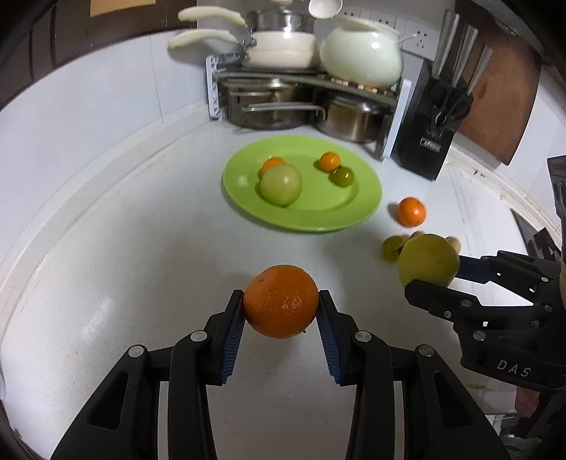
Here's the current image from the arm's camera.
The real-world width of the orange @ <282, 297> is close to 3.7 cm.
Of the orange @ <282, 297> and the green plate, the one in front from the camera's view is the orange.
